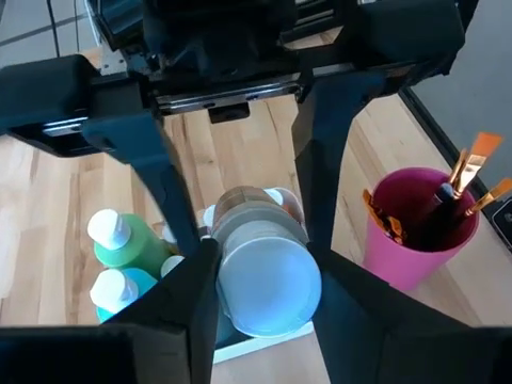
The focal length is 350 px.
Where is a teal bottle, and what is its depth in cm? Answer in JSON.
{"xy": [116, 290], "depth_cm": 24.0}
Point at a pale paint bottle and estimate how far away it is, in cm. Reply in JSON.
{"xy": [269, 288], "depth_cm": 8.5}
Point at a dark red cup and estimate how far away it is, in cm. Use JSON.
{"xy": [414, 230], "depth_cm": 30.9}
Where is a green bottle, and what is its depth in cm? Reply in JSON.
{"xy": [116, 240], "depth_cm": 27.3}
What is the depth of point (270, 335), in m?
0.09
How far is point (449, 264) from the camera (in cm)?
36.0
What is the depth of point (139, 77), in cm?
14.0
